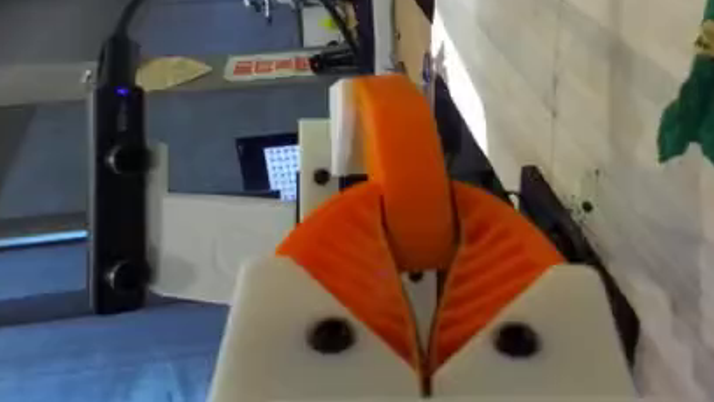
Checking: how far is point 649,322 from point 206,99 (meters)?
My estimate is 3.124 m.
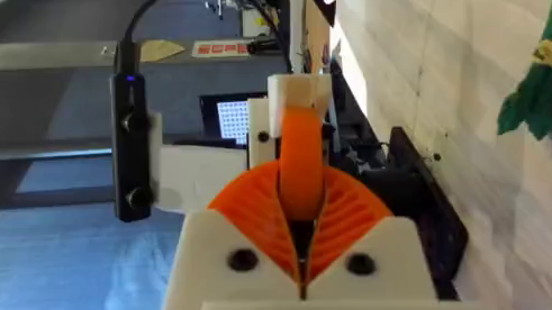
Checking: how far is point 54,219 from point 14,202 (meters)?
My estimate is 0.391 m.
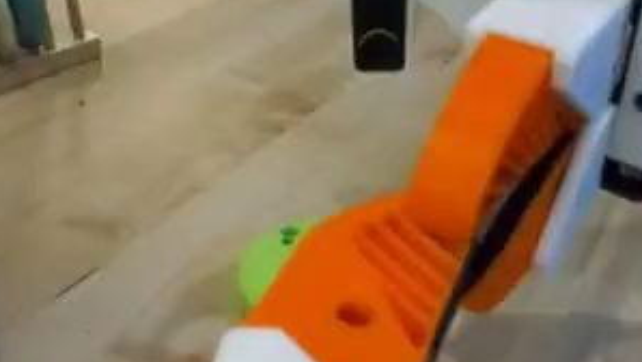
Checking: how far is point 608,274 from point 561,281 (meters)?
My estimate is 0.031 m.
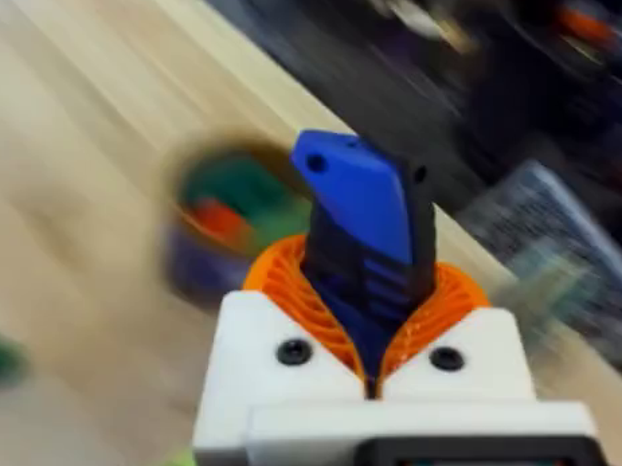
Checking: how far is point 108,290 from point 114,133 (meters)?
My estimate is 0.202 m.
